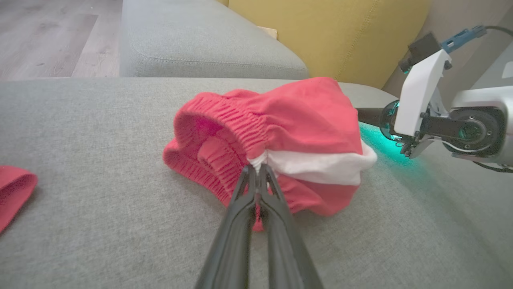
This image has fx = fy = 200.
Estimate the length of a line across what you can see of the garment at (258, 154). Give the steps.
Real size ~ 14.6 cm
Endpoints: (169, 166), (362, 141)
Apparent size = sqrt((362 - 169)**2 + (166 - 141)**2) = 195 px
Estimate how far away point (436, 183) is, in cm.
25.0
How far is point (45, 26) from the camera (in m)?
1.20
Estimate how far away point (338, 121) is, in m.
0.14
